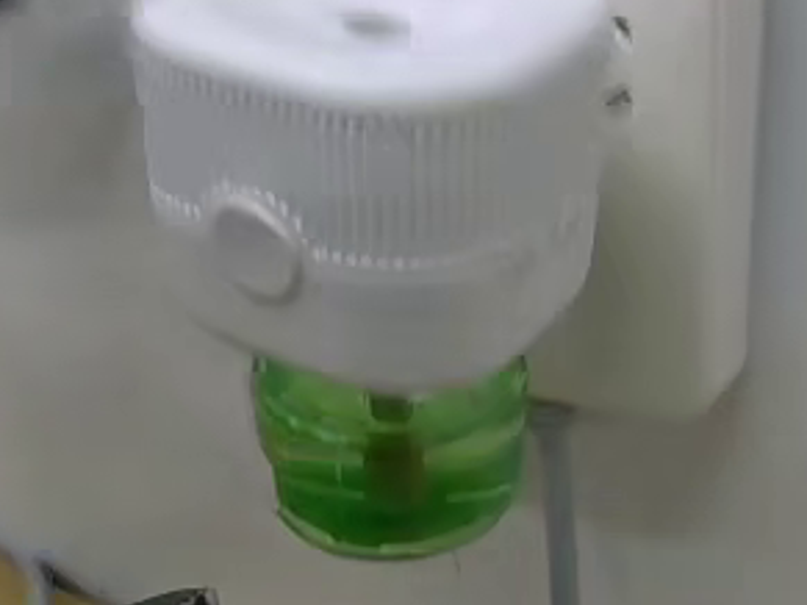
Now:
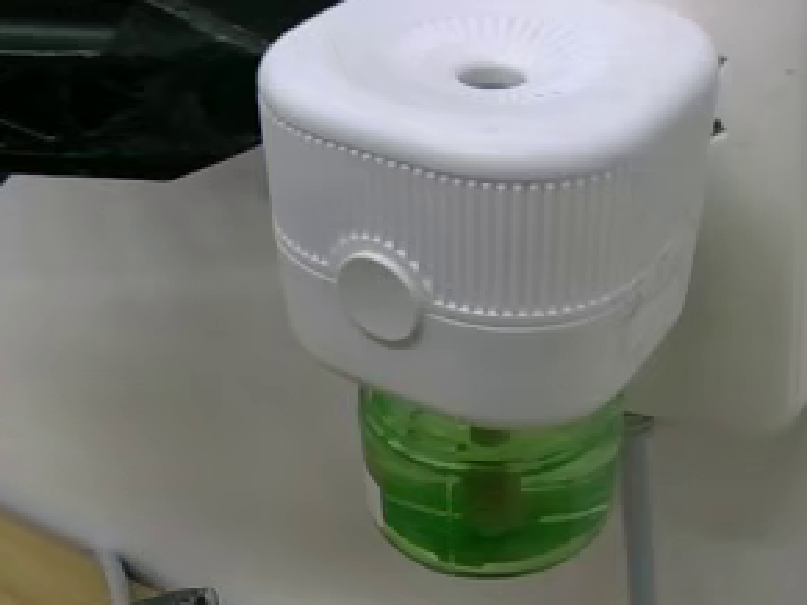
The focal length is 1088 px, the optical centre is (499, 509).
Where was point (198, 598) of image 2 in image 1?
on the gripper
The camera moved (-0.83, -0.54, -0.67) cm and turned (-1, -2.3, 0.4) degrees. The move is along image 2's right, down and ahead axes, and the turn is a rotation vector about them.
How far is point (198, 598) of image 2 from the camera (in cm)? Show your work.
In image 1: it moves with the camera, so can't triangulate
Depth: about 9.9 cm
